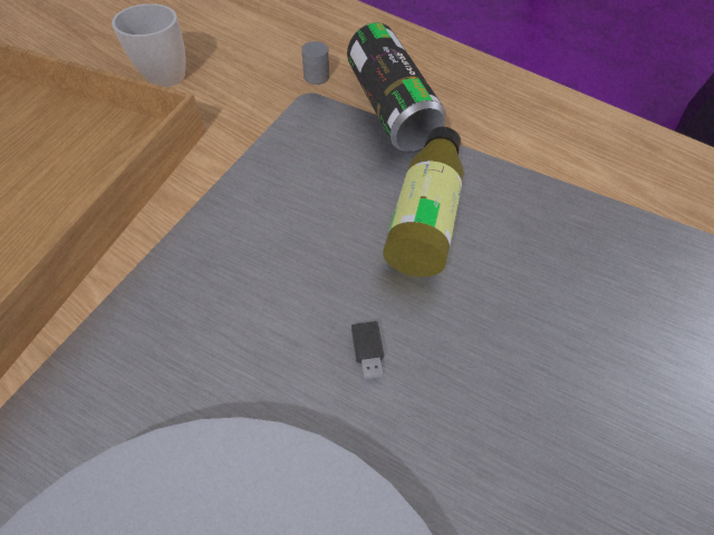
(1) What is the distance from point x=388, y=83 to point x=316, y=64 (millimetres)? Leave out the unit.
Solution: 97
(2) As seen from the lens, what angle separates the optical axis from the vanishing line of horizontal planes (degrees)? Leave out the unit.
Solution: 58
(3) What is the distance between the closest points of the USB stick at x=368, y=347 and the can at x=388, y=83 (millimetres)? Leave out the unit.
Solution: 169
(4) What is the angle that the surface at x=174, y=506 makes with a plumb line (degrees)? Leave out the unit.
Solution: 73
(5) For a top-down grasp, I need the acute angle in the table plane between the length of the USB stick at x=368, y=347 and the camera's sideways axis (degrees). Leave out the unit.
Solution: 81
